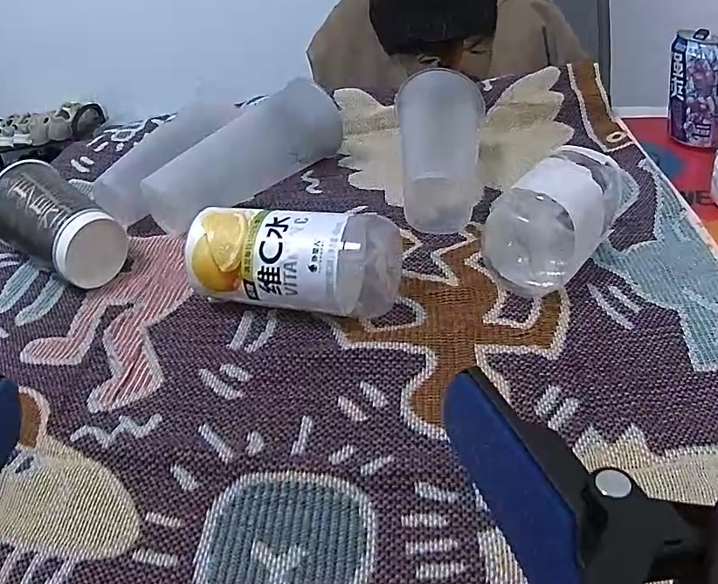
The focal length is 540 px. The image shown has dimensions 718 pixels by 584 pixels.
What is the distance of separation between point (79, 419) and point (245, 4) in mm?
1680

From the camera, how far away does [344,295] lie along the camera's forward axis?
30.6cm

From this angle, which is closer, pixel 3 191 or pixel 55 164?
pixel 3 191

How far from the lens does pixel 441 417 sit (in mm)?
272

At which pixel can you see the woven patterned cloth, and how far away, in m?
(319, 495), 0.242 m

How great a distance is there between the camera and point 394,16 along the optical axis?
96.6 cm

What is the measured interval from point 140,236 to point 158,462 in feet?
0.830

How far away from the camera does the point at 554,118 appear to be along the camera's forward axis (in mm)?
526

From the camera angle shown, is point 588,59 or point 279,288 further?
point 588,59

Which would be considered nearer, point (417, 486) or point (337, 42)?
point (417, 486)

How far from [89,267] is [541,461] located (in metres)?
0.374

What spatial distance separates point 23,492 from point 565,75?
62.0 centimetres

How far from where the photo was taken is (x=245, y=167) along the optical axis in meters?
0.457

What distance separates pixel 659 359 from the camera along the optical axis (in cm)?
27.6

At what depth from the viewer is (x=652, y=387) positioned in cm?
26.3

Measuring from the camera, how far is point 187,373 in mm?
309

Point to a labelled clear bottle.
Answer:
(293, 263)

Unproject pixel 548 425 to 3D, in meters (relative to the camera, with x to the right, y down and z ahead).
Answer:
(0.099, 0.069, 0.258)

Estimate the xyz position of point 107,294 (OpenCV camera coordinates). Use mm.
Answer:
(-190, 5, 379)
